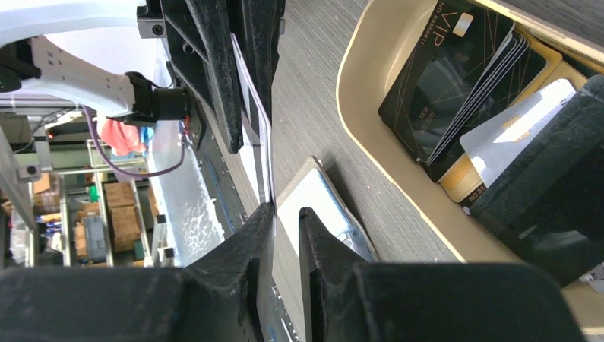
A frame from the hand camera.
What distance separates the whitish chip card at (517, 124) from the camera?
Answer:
16.1 centimetres, roughly.
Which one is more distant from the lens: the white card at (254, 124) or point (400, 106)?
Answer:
Point (400, 106) sits farther back.
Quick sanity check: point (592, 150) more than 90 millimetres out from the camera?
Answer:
Yes.
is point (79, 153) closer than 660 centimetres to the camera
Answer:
Yes.
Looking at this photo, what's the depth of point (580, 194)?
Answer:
Roughly 14.6 centimetres.
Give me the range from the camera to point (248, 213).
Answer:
About 47.8 centimetres.
